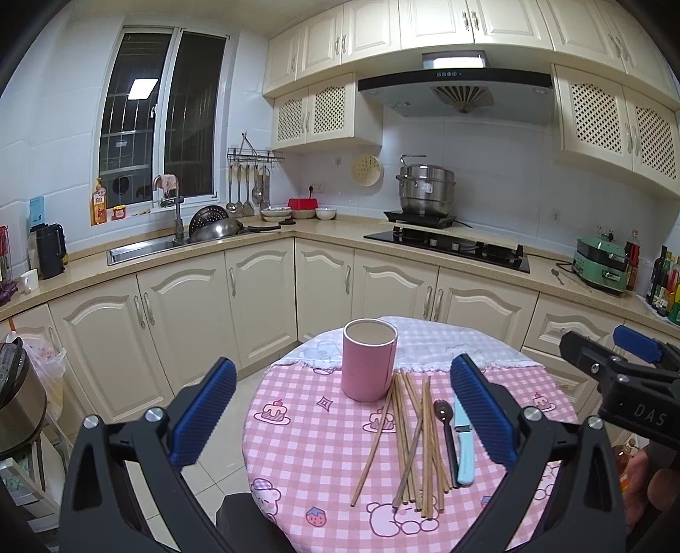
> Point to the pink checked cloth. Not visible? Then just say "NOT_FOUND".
(315, 447)
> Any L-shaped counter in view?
yes
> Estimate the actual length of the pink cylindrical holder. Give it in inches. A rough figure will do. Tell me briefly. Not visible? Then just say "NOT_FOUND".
Lengthwise, the pink cylindrical holder comes in at around 5 inches.
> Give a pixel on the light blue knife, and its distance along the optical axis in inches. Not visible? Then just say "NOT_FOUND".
(462, 443), 11 inches
